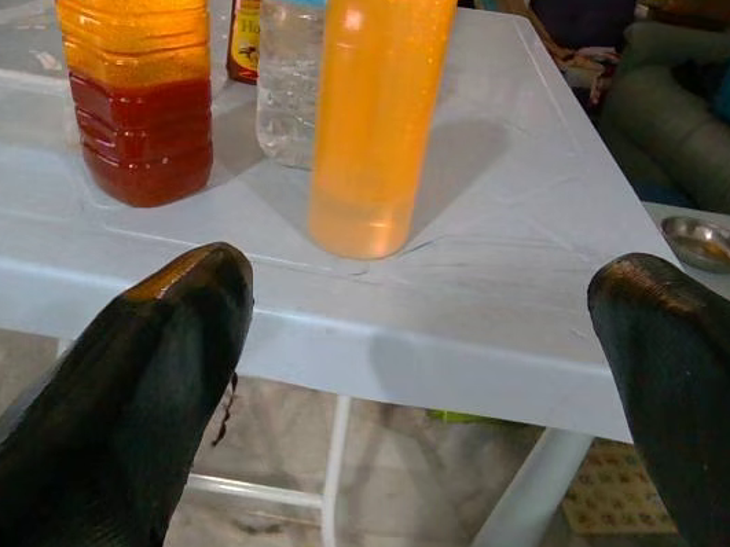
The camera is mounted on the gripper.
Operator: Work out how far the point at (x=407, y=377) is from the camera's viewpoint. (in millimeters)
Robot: 223 mm
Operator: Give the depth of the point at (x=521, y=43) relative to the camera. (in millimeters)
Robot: 672 mm
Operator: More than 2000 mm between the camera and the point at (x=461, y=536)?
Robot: no
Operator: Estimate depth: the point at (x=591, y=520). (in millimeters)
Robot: 989 mm
